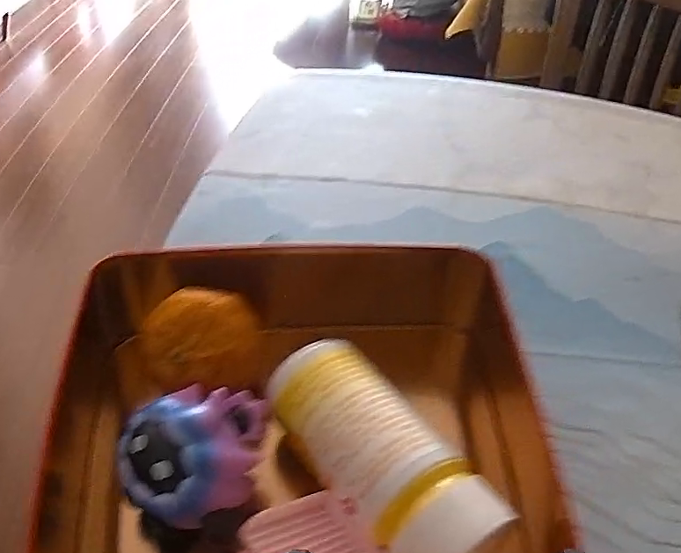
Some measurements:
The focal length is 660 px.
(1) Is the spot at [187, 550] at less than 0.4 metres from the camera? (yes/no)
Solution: yes
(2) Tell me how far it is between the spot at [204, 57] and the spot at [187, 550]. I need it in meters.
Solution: approx 2.41 metres
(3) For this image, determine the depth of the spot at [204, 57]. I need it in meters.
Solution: Roughly 2.40 metres from the viewpoint.
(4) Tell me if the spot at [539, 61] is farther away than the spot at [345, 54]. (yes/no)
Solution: no
